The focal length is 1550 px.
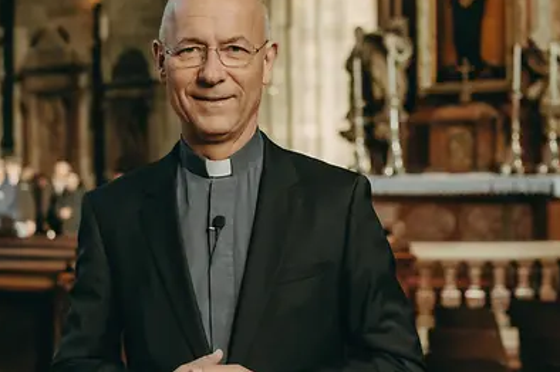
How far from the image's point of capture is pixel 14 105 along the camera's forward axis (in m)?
25.9

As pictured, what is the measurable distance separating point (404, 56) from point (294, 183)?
50.9ft

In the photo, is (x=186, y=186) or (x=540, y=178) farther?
(x=540, y=178)

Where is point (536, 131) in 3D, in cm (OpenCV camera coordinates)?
(286, -61, 1742)

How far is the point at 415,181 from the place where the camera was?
54.8 ft

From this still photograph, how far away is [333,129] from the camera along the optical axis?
22.7 m

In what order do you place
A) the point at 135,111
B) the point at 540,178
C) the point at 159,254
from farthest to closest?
the point at 135,111 → the point at 540,178 → the point at 159,254

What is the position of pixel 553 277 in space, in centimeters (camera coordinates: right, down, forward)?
(238, 80, 1352)

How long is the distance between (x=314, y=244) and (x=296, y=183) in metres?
0.11

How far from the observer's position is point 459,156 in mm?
17880

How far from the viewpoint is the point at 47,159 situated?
2521cm

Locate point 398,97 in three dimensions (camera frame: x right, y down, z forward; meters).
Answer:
(1.38, -1.03, 18.14)

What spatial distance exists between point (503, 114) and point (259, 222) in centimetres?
1526

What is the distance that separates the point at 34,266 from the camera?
9.09 meters

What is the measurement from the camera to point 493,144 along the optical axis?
58.0 feet

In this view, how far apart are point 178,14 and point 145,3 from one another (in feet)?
72.0

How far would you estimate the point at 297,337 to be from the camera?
8.53 feet

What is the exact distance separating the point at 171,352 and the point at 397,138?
1536 cm

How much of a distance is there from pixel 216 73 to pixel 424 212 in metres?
14.6

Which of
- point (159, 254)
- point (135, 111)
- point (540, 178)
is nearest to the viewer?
point (159, 254)

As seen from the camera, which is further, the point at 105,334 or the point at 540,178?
the point at 540,178

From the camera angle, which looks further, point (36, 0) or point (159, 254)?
point (36, 0)

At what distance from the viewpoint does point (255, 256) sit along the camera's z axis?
102 inches
